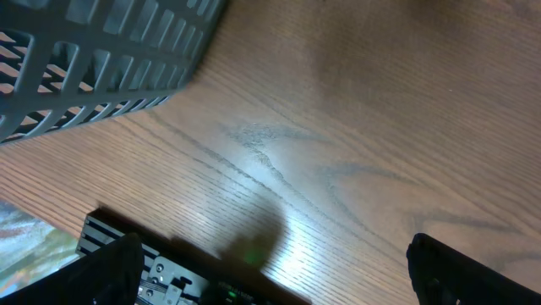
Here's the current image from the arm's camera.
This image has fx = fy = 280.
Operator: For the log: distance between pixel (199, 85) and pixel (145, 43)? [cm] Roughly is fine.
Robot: about 12 cm
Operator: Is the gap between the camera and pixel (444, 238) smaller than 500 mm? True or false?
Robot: true
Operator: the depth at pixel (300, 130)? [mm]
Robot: about 301 mm
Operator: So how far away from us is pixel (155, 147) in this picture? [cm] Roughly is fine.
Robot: about 33 cm
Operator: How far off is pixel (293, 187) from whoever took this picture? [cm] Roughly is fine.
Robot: about 31 cm
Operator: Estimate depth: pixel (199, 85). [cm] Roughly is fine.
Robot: about 31 cm
